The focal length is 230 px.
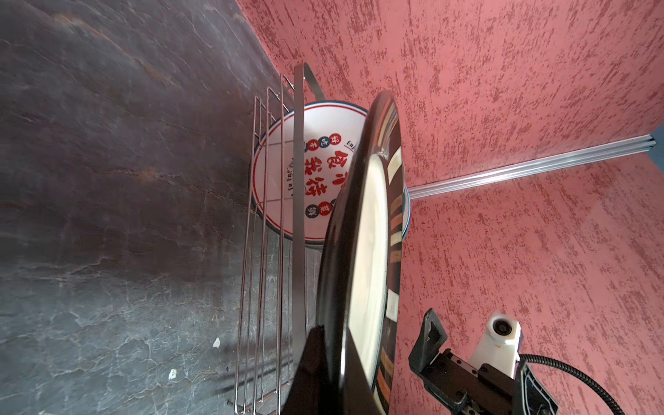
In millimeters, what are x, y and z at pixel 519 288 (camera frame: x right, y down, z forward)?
(575, 233, 704)

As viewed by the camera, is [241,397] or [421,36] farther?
[421,36]

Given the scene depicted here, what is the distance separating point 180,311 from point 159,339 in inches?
0.96

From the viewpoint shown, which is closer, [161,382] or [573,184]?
[161,382]

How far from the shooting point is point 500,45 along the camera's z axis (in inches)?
18.71

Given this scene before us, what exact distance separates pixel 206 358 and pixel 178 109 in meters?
0.24

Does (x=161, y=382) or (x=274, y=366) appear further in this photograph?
(x=274, y=366)

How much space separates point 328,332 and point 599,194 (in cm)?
106.6

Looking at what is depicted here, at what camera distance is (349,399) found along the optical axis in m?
0.06

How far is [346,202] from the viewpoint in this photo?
8.3 cm

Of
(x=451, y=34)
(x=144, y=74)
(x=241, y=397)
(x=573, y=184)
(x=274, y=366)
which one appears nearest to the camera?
(x=144, y=74)

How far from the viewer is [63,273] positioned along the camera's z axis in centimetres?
14.9

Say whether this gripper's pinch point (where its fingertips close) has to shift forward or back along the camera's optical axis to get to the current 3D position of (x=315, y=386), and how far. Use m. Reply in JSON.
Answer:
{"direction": "back", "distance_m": 0.028}

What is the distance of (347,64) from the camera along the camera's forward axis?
51.3 cm

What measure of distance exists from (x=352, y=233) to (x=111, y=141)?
0.22m

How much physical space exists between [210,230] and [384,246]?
7.59 inches

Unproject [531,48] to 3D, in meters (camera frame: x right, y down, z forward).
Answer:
(0.418, -0.303, 0.480)

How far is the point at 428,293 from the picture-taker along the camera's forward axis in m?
0.79

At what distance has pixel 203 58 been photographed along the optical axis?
0.30 metres

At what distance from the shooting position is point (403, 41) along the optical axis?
1.546 ft

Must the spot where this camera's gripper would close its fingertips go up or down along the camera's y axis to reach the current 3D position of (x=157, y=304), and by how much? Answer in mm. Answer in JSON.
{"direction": "down", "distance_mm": 27}

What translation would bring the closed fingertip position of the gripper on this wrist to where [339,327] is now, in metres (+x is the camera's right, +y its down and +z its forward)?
(0.004, -0.016, -0.022)

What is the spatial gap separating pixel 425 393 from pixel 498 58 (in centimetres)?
83.0

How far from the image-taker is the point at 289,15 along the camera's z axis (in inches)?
17.10

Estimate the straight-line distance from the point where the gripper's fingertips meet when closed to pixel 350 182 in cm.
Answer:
6.0

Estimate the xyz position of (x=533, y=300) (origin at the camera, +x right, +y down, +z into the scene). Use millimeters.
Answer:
(598, 257, 681)

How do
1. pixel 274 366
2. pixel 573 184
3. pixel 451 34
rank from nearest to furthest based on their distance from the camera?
1. pixel 274 366
2. pixel 451 34
3. pixel 573 184
